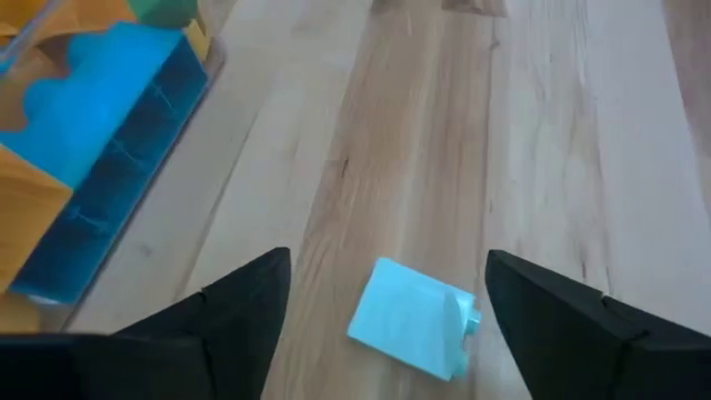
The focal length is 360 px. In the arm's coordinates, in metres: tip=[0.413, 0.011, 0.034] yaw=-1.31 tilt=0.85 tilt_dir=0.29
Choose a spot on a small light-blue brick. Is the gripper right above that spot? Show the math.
Small light-blue brick: at (413, 320)
Where the gripper would land: (385, 290)
Offset right in the image: about 0.010 m
Offset up in the image: about -0.011 m
Image right, in the arm's axes = (cos(yaw), sin(yaw)) = (cos(-1.31), sin(-1.31)) = (0.258, -0.966)
Image up, in the arm's axes = (-sin(yaw), cos(yaw)) = (0.966, 0.258)
Move = offset right * image right + offset up * image up = 0.010 * (0.258, -0.966) + (-0.011) * (0.966, 0.258) = (-0.008, -0.012) m
Target = tip + move = (0.413, 0.011) + (-0.008, -0.012) = (0.405, -0.001) m
Length of the move = sqrt((-0.008)^2 + (-0.012)^2) = 0.014 m
Lined up (within 0.02 m)? 0.014 < 0.02, so yes
